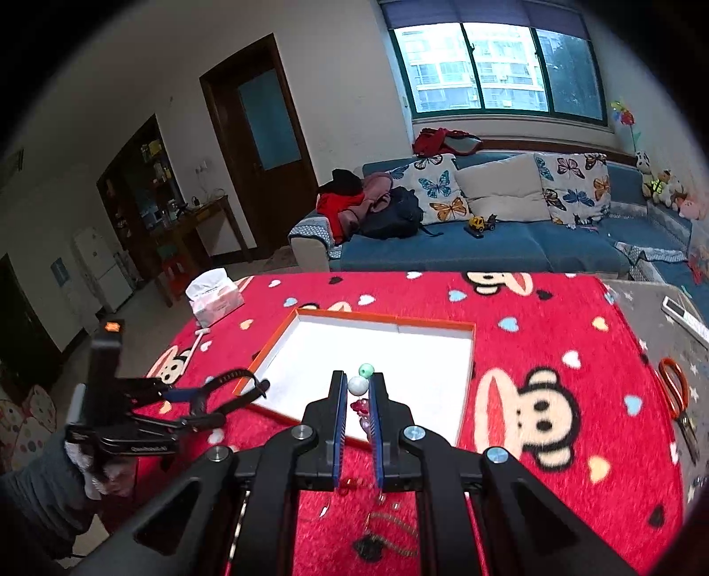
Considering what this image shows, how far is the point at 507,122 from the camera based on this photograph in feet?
5.558

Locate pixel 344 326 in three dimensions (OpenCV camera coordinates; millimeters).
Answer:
(-17, 31, 426)

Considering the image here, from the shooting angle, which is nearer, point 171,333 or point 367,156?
point 367,156

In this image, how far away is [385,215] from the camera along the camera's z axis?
4.807 ft

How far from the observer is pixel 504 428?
0.778 ft

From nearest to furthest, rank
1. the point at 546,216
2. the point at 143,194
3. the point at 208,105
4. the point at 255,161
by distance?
1. the point at 546,216
2. the point at 208,105
3. the point at 255,161
4. the point at 143,194

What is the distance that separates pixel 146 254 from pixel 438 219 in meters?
3.020

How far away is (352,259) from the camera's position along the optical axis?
1.403 meters

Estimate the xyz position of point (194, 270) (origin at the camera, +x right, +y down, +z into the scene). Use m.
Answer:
(-1.605, -0.364, 2.367)

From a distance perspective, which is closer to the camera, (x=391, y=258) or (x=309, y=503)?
(x=309, y=503)

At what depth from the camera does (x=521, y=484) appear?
0.159ft

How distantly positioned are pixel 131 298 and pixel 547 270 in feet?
15.972

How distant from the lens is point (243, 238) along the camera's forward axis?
2.645 meters

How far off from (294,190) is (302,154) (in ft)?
1.577

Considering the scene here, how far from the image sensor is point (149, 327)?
2.218 meters

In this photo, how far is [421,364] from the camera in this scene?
335 millimetres

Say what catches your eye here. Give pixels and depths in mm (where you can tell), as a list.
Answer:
- beaded necklace (358,384)
- blue sofa (487,239): 1261 mm
- white remote (684,312)
- chain (399,549)
- tray (385,319): 387 mm

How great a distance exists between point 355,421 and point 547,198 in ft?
5.816
